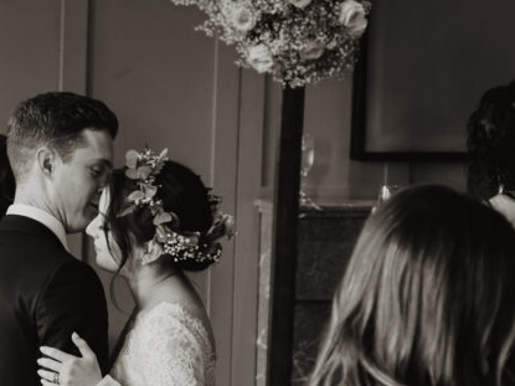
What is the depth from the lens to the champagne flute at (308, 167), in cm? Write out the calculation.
Edge pixels: (305, 135), (310, 209)
True span parallel to the image plane ≈ 28.7 cm
Span in the image = √((310 − 305)² + (209 − 135)²) = 74 px
Focal length ≈ 1470 px
Distance from the camera = focal length × true span / span in the image = 1470 × 28.7 / 74 = 570.1 cm
